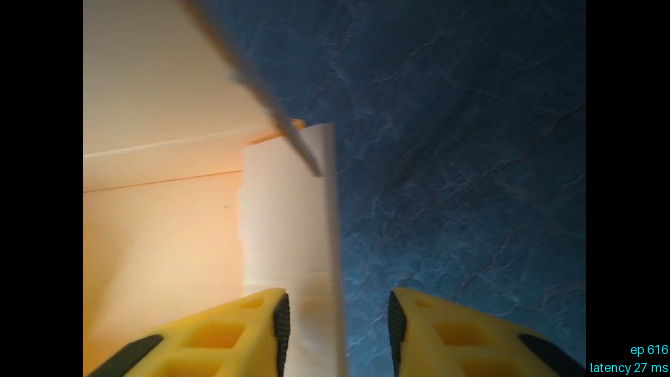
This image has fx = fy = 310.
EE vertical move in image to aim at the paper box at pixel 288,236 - Up.
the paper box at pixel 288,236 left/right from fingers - 0.017 m left.
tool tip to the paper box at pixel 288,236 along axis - 0.016 m.
